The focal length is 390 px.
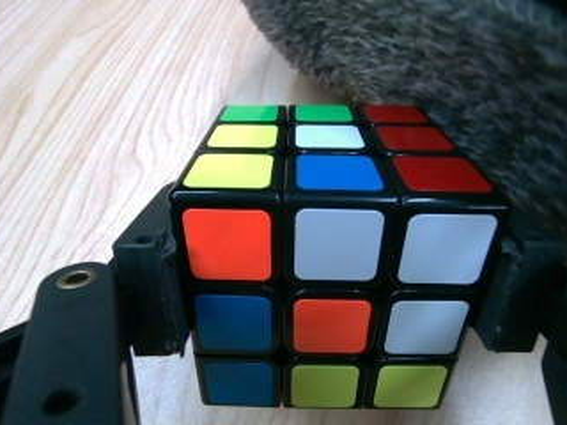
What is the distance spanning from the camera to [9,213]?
0.533 ft

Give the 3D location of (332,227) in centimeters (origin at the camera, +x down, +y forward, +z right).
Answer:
(0.3, 7.4, 0.9)

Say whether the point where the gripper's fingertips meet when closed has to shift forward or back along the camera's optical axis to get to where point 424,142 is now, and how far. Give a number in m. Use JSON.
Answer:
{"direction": "back", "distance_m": 0.021}

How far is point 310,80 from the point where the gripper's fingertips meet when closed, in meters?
0.091

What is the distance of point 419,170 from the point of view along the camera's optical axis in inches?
3.12

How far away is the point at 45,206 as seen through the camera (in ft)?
0.532

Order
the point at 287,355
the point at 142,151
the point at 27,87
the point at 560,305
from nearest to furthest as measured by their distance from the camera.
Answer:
the point at 560,305 → the point at 287,355 → the point at 142,151 → the point at 27,87

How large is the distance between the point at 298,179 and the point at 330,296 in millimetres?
25

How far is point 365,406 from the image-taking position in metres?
0.093

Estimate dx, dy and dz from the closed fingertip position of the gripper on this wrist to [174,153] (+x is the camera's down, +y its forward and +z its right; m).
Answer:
(-0.028, 0.056, -0.060)

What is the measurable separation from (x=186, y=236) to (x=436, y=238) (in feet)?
0.160

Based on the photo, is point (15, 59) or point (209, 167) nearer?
point (209, 167)

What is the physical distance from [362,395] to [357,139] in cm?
6.2

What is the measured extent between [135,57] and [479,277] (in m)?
0.190

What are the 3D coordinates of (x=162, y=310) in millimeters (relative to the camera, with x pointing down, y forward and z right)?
(19, 76, -24)

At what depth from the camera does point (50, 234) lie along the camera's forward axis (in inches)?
6.13

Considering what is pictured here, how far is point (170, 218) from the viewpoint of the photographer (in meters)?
0.076

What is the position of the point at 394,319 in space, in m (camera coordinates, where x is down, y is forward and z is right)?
(0.023, 0.082, 0.024)

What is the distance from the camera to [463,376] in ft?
0.382

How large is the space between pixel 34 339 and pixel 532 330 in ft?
0.299

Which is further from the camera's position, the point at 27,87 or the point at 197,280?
the point at 27,87

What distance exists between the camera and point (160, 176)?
162 millimetres

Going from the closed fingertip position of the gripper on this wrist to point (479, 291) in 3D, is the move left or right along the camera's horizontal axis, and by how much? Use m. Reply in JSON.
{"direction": "right", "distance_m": 0.028}

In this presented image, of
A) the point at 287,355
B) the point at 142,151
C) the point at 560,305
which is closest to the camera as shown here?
the point at 560,305

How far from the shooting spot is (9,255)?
6.04 inches

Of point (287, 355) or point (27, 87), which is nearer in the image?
point (287, 355)

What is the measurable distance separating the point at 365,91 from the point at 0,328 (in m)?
0.157
